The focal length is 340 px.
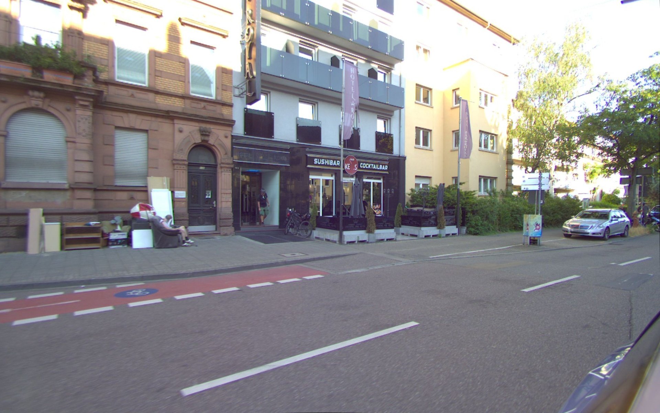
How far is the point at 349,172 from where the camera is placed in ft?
62.1

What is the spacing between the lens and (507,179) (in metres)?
29.2

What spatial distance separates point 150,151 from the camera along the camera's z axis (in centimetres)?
1312

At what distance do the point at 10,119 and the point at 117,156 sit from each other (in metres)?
3.09

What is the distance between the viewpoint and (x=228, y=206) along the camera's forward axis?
14708 millimetres

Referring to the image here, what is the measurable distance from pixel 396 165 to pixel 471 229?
5606 mm

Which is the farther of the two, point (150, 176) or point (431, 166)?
point (431, 166)

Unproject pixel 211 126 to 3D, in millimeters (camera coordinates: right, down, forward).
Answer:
(-4795, -3088, 14355)

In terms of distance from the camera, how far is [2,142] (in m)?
9.90

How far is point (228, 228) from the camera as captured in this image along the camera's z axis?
48.1 ft

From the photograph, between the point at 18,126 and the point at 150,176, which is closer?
the point at 18,126

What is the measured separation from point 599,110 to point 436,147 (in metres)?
9.58

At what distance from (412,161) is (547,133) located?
9377 mm

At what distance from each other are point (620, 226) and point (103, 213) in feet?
78.2

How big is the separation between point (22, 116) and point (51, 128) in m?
0.75

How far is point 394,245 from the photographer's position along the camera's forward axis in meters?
13.0

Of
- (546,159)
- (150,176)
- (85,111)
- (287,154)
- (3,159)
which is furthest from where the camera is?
(546,159)

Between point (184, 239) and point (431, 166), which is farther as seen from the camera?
point (431, 166)

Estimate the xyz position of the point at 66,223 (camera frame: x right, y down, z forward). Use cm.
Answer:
(-795, 63, 1046)

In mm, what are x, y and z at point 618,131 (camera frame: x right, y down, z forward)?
(16967, -3964, 19763)

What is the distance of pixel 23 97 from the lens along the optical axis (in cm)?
1014

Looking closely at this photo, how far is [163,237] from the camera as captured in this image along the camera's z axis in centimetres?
1122

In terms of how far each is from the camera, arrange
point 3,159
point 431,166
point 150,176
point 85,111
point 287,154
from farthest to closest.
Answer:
point 431,166, point 287,154, point 150,176, point 85,111, point 3,159
